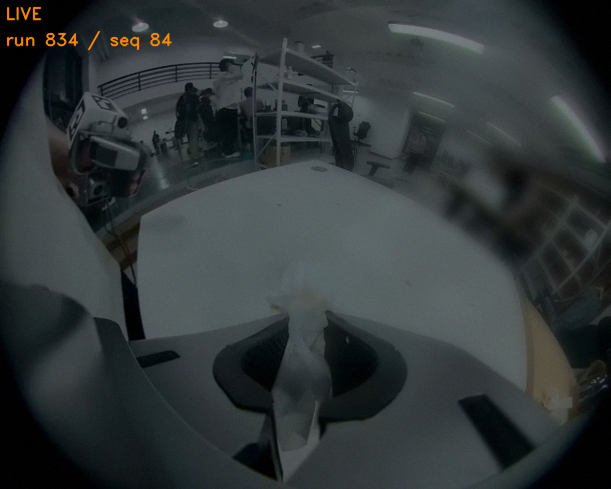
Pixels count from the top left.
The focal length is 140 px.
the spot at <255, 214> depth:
242 millimetres
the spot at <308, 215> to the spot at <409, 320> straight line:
220 millimetres
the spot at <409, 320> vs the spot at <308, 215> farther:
The spot at <308, 215>
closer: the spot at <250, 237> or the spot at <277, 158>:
The spot at <250, 237>
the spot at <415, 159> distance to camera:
2660 millimetres
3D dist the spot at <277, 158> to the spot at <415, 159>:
3109 millimetres
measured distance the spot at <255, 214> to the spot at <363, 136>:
6894 millimetres
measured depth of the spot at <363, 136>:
5017 millimetres
